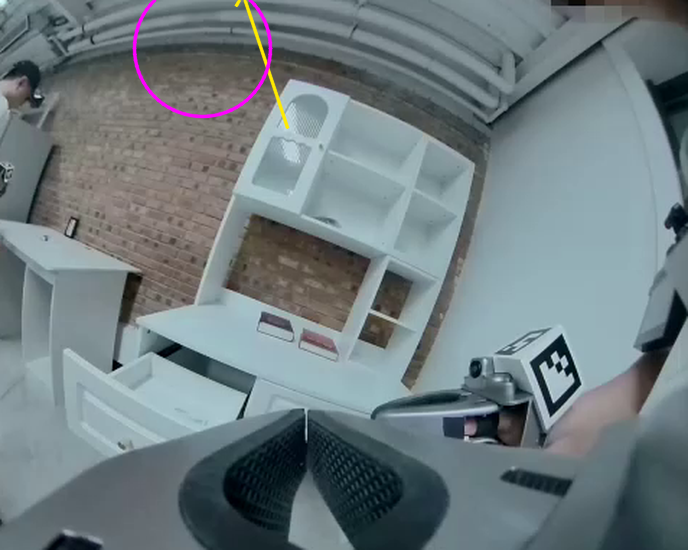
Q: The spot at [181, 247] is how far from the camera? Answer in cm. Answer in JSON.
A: {"answer_cm": 104.6}
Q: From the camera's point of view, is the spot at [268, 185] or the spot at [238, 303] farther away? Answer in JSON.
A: {"answer": "spot at [238, 303]"}
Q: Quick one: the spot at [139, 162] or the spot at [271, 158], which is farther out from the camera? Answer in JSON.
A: {"answer": "spot at [139, 162]"}
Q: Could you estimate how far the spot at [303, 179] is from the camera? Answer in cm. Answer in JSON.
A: {"answer_cm": 87.0}
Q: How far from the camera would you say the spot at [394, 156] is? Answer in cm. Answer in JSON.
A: {"answer_cm": 122.1}
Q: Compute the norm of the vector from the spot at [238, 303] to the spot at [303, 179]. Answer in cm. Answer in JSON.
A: {"answer_cm": 68.2}
